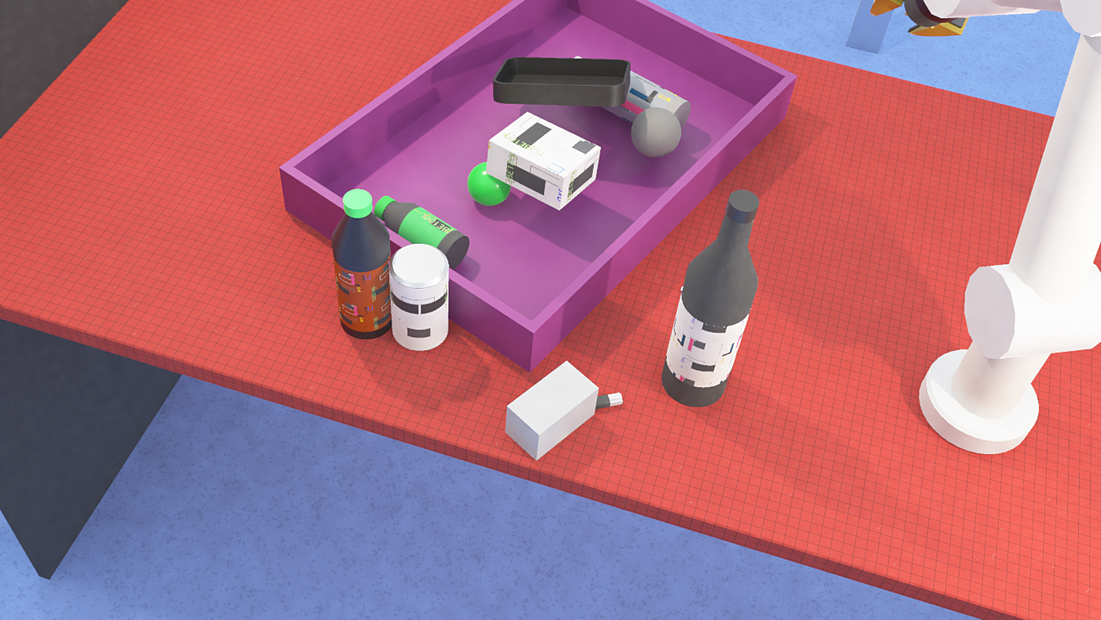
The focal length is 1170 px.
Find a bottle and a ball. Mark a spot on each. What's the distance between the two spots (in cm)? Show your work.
Bottle: at (362, 268), depth ≈ 128.2 cm
Ball: at (656, 132), depth ≈ 152.8 cm
Gap across the image ≈ 39.2 cm
Depth gap = 152.8 - 128.2 = 24.6 cm
Distance = √(gap across the image² + depth gap²) = √(39.2² + 24.6²) = 46.3 cm
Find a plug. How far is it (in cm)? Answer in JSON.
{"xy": [609, 400], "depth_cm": 133.4}
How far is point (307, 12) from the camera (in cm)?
176.1
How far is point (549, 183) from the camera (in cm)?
142.9
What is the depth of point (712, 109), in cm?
168.1
